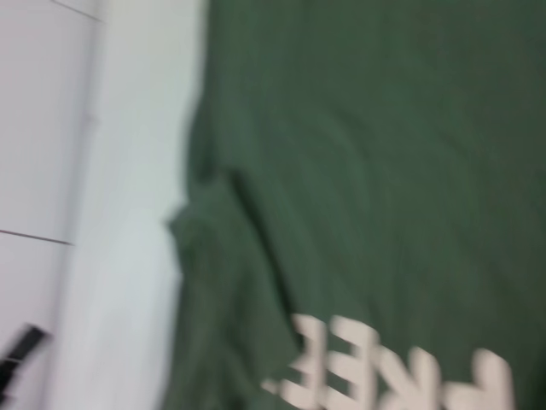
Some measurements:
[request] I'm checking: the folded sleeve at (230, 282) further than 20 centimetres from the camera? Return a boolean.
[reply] True
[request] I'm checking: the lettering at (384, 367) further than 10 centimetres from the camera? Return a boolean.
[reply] True
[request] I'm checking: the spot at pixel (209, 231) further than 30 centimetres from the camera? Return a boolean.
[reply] True
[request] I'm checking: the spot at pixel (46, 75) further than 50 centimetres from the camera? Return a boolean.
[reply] True
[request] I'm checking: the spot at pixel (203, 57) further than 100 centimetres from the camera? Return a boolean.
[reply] False
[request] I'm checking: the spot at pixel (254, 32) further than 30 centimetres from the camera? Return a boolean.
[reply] True
